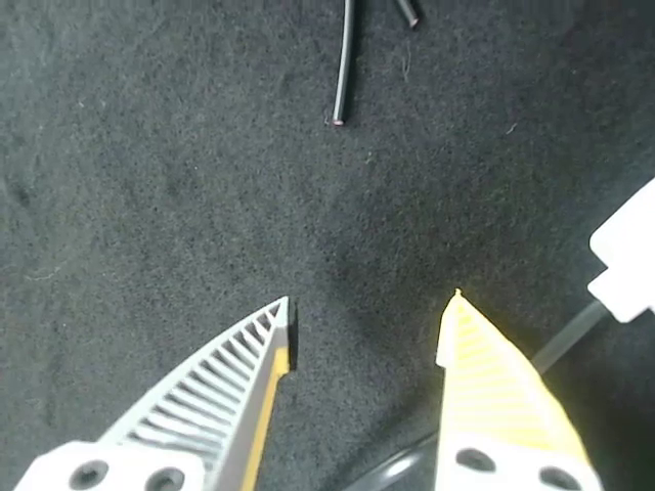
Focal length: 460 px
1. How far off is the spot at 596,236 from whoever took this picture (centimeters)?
11.4 cm
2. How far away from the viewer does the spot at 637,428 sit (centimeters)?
12.0 cm
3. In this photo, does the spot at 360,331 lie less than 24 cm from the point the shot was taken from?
yep
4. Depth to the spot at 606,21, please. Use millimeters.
116 mm
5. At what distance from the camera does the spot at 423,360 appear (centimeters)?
13.5 cm
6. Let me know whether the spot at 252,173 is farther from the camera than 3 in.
yep
